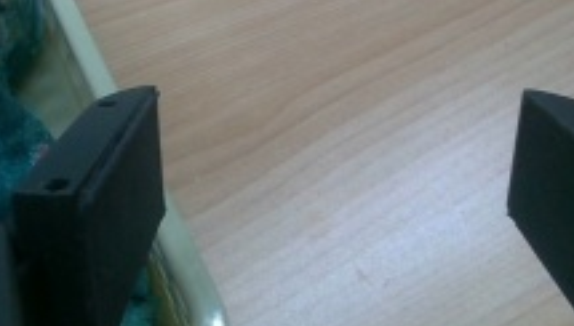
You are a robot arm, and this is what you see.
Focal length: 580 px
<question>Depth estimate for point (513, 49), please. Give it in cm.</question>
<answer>26.2 cm.</answer>
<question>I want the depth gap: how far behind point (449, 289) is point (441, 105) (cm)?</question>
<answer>4.2 cm.</answer>
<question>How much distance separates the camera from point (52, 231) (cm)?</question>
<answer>6.9 cm.</answer>
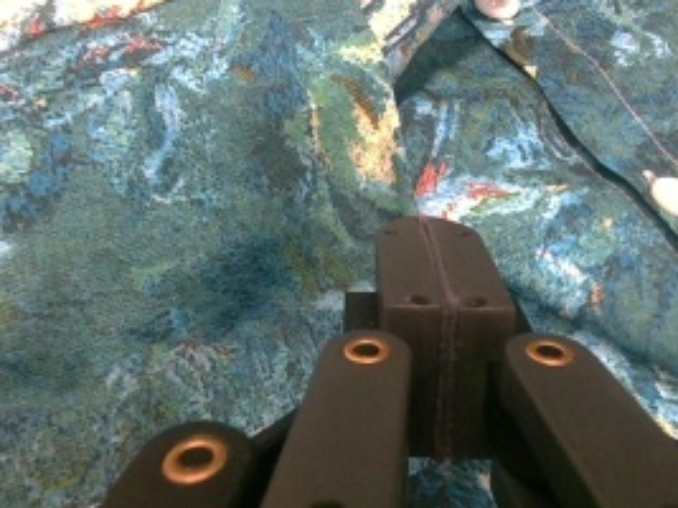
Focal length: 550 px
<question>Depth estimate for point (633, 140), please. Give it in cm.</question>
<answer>13.3 cm.</answer>
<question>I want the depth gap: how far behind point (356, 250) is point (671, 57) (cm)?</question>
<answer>4.0 cm.</answer>
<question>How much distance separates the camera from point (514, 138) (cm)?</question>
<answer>13.4 cm.</answer>
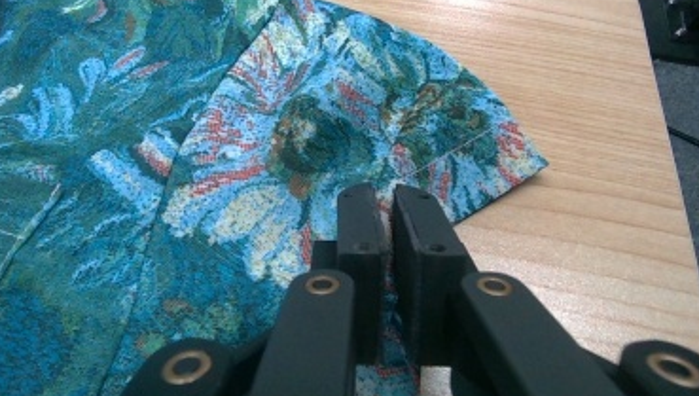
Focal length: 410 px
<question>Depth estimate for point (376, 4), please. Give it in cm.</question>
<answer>17.2 cm.</answer>
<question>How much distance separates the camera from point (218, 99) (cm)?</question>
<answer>13.4 cm.</answer>
